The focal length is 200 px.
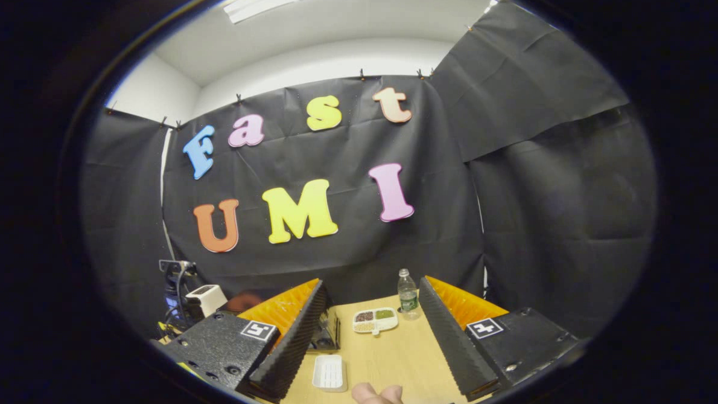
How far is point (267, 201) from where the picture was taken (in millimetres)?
838

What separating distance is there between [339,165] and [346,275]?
56.8 centimetres

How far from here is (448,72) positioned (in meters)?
0.717

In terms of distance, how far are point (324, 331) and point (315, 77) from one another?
1346 millimetres

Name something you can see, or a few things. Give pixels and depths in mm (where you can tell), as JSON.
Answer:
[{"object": "white ridged tray", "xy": [329, 372]}, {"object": "divided snack dish", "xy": [375, 320], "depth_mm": 561}]

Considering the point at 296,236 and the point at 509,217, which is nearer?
the point at 509,217

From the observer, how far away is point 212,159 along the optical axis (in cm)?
82.1

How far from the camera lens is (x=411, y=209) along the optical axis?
2.794ft

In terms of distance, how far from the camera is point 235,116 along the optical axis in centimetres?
86.1

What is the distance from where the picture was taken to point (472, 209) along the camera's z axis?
841 mm

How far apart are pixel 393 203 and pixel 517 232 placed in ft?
1.873

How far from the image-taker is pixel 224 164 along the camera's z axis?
83.4 cm

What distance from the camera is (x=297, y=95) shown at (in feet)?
2.910

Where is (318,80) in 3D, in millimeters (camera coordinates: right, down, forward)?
(-241, -816, 913)

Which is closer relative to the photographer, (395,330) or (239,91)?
(395,330)

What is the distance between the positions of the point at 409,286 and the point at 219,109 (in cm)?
145.7

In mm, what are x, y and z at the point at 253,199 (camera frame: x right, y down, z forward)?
(-506, -15, 829)

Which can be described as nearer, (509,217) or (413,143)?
(509,217)
